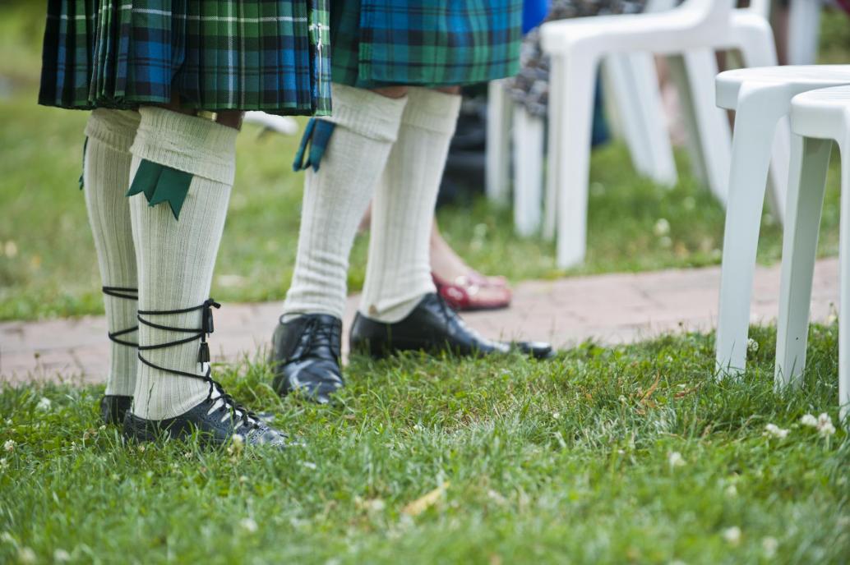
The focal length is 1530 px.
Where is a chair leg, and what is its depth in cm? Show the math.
Pixel: (744, 227)
Opposite edges: (728, 373), (756, 90)
Span in pixels = sqrt((756 - 728)^2 + (373 - 90)^2) = 284 px
Real span: about 36.5 cm
Depth = focal length * real span / span in pixels = 1530 * 36.5 / 284 = 196.6 cm
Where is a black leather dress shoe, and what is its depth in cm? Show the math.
Pixel: (432, 334)
Opposite edges: (351, 327), (550, 346)
Span in pixels = sqrt((550 - 351)^2 + (346 - 327)^2) = 200 px
Real span: about 30.5 cm
Depth = focal length * real span / span in pixels = 1530 * 30.5 / 200 = 233.3 cm
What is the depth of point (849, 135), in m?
1.74
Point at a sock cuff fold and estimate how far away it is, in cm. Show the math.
Pixel: (187, 144)
Opposite edges: (139, 127), (234, 161)
Span in pixels = sqrt((234 - 139)^2 + (161 - 127)^2) = 101 px
Real span: about 12.4 cm
Depth = focal length * real span / span in pixels = 1530 * 12.4 / 101 = 187.8 cm
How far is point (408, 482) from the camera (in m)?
1.79
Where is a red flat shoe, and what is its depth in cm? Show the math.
Pixel: (471, 292)
Opposite edges: (433, 283), (510, 299)
Span in pixels = sqrt((510 - 433)^2 + (299 - 283)^2) = 79 px
Real span: about 14.1 cm
Depth = focal length * real span / span in pixels = 1530 * 14.1 / 79 = 273.1 cm
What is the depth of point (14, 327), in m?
2.81
